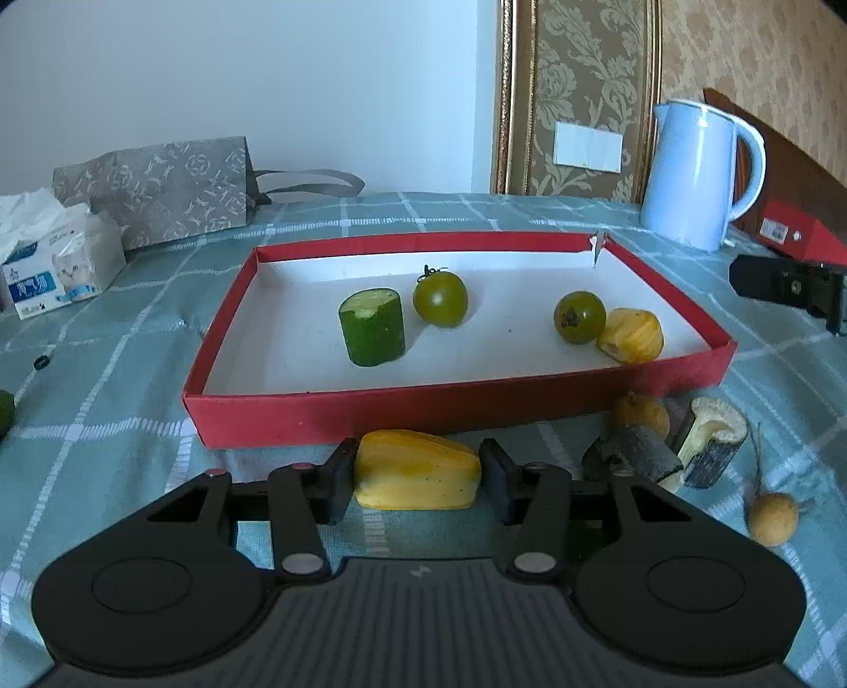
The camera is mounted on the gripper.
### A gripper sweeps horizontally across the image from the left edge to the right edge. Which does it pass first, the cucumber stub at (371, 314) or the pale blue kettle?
the cucumber stub

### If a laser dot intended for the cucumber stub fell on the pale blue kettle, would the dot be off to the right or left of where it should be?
right

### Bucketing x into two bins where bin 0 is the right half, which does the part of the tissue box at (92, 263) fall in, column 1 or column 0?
column 1

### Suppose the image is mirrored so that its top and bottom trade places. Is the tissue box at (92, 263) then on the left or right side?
left

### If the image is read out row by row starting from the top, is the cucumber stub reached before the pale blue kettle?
no

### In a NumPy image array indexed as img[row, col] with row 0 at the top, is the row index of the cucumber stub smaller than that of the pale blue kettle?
no

